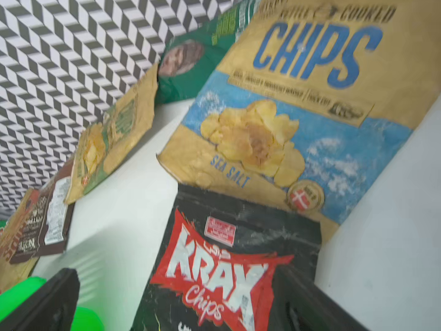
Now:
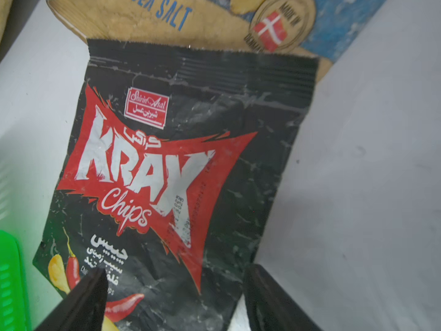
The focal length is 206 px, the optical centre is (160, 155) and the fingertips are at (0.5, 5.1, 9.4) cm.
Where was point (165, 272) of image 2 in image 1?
out of view
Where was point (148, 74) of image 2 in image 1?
[221, 210]
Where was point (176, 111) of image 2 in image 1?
[241, 236]
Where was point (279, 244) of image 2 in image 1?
out of view
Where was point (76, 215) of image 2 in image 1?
[166, 305]
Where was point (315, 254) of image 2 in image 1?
out of view
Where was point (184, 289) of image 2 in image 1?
out of view
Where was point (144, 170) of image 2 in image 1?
[218, 274]
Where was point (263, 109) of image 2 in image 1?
[295, 242]
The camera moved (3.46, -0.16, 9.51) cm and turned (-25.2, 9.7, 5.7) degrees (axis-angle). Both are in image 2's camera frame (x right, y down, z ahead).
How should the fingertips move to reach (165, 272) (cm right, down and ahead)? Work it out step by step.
Match in image 1: out of view, so can't triangulate
Estimated depth ≈ 12.0 cm
Right of the camera ≈ 0.3 cm
Down from the camera ≈ 6.4 cm
Offset = (right, down, depth) - fingertips = (0.3, 6.4, 12.0) - (0.5, 5.1, 9.4) = (-0.2, 1.3, 2.6) cm
Between the fingers? no
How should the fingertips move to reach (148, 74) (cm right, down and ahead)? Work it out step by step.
Match in image 1: (221, 210)
Lens distortion: small, but non-square pixels can throw off triangulation
Estimated depth ≈ 13.1 cm
Right of the camera ≈ -0.8 cm
Down from the camera ≈ -4.8 cm
Offset = (right, down, depth) - fingertips = (-0.8, -4.8, 13.1) - (0.5, 5.1, 9.4) = (-1.3, -9.9, 3.7) cm
Between the fingers? no
